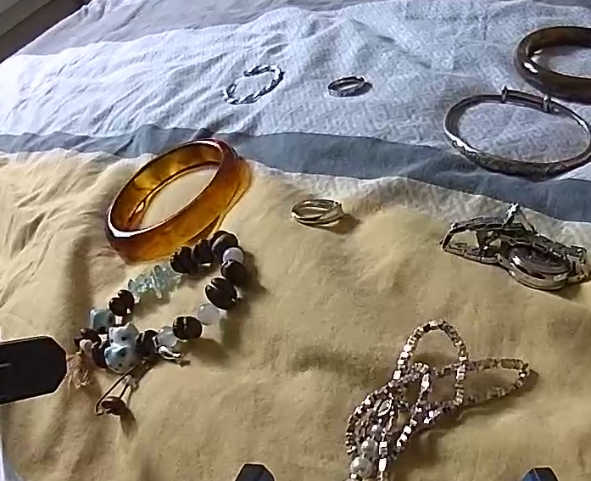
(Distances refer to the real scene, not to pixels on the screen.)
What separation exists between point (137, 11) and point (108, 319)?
616mm

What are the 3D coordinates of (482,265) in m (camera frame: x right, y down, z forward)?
(0.062, 0.008, 0.167)

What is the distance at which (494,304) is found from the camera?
15.3 centimetres

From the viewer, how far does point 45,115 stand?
461 mm

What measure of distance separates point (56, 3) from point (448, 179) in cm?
162.7

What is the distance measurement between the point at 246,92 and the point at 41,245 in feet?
0.501

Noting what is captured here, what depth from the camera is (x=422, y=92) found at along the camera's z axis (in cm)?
25.9

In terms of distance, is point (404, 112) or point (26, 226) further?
point (26, 226)

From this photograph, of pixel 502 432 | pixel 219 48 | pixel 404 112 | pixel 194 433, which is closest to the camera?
pixel 502 432

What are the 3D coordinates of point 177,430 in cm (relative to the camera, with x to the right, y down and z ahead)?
(-3.9, 5.8, 15.4)

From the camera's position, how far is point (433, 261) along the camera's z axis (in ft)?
0.565

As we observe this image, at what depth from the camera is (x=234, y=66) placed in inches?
14.34

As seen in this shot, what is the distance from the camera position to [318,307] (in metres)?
0.171

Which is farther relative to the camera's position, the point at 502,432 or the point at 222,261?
the point at 222,261

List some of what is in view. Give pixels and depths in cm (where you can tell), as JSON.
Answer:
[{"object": "silver bangle", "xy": [519, 135]}, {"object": "dark bangle", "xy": [583, 61]}, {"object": "amber bangle", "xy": [176, 199]}, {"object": "watch", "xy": [516, 254], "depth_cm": 16.6}]

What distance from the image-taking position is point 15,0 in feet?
4.203

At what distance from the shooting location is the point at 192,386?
0.165 metres

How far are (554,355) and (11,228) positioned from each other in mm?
326
